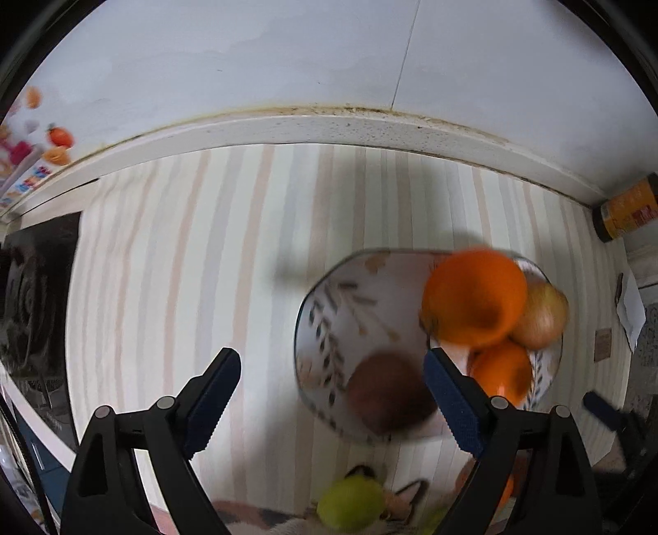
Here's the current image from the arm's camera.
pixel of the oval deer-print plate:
not in the image
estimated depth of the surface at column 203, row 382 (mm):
80
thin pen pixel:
not in this picture
